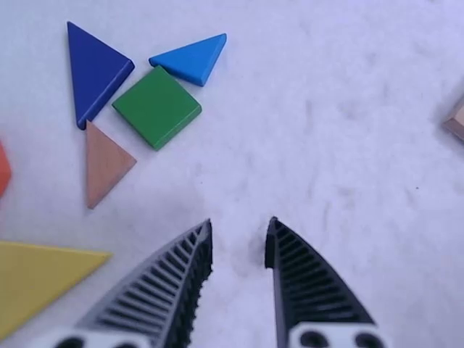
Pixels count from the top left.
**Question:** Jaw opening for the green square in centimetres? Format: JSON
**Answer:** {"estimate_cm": 3.5}

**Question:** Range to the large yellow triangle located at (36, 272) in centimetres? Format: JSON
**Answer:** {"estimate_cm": 16.6}

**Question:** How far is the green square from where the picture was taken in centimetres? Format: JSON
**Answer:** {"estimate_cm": 18.4}

